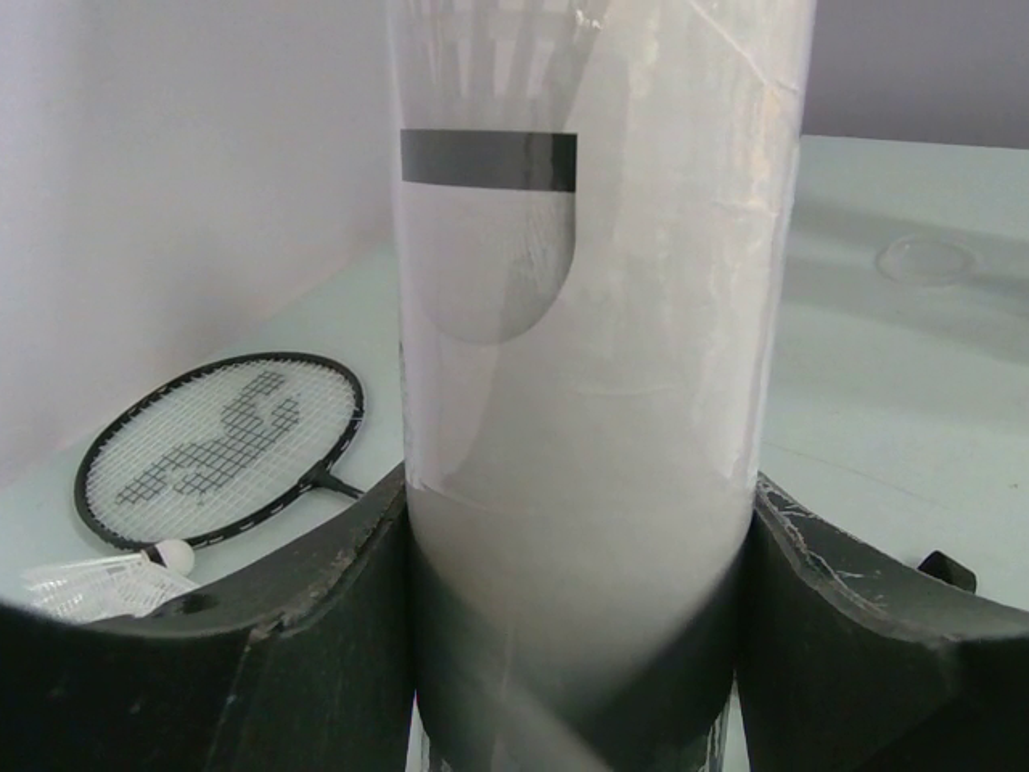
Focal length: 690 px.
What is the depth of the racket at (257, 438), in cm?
50.4
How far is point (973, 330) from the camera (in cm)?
45.3
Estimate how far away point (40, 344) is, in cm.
54.8
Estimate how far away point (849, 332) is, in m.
0.476
